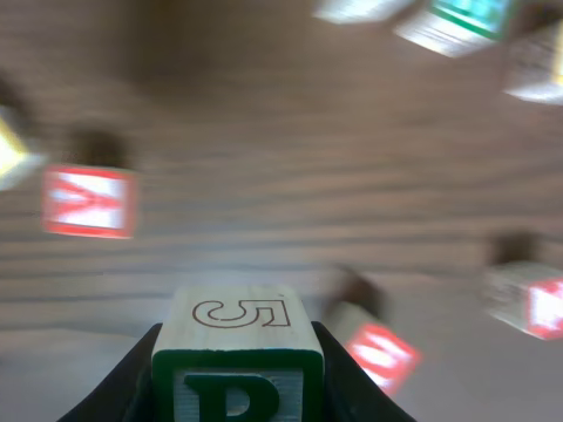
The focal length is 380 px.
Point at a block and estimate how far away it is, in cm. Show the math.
Location: (236, 353)
Edges: (153, 353), (321, 353)
Apparent size = 321 - 153 = 168 px
Real size ≈ 3.0 cm
Depth = focal length * real size / apparent size = 380 * 3.0 / 168 = 6.8 cm
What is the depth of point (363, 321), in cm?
19.5
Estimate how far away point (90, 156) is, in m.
0.19
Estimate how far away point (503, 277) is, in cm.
21.8
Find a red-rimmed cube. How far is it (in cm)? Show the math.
Location: (90, 192)
Edges: (87, 236), (92, 166)
Apparent size = sqrt((92 - 87)^2 + (236 - 166)^2) = 70 px
Real size ≈ 3.1 cm
Depth = focal length * real size / apparent size = 380 * 3.1 / 70 = 16.8 cm
